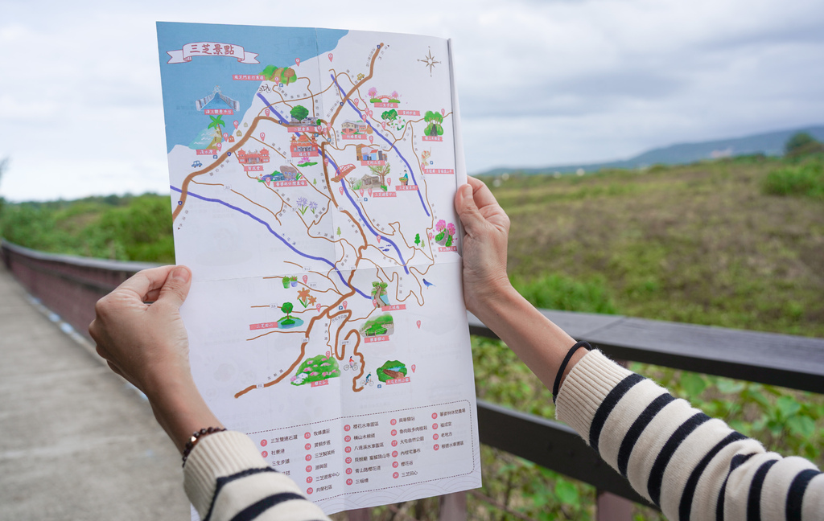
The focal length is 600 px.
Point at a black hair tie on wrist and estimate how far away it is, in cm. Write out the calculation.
Pixel: (564, 366)
Endpoints: (552, 402), (582, 340)
Apparent size = sqrt((582 - 552)^2 + (402 - 340)^2) = 69 px
Physical size ≈ 5.8 cm
Distance from the camera = focal length * physical size / apparent size = 600 * 5.8 / 69 = 50.4 cm
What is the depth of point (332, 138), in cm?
51.8
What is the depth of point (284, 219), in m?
0.500
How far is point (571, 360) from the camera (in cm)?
51.1
